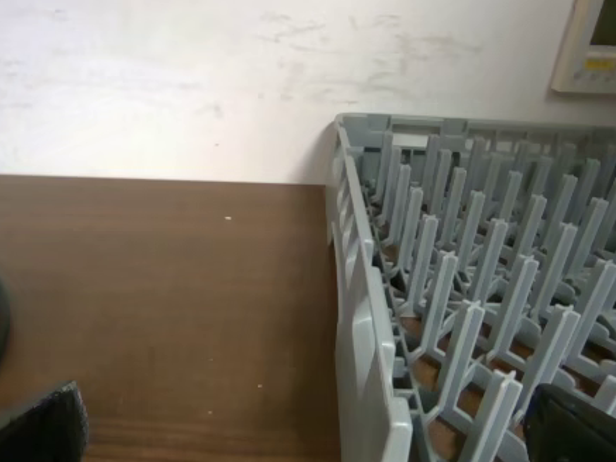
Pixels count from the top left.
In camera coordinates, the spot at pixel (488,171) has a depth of 55.6 centimetres.
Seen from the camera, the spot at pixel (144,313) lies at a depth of 37.4 centimetres.
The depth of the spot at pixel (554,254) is 36.2 centimetres.
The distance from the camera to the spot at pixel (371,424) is 20.0 centimetres.
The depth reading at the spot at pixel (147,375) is 31.7 centimetres.
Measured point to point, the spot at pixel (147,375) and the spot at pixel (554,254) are 32.1 centimetres apart.
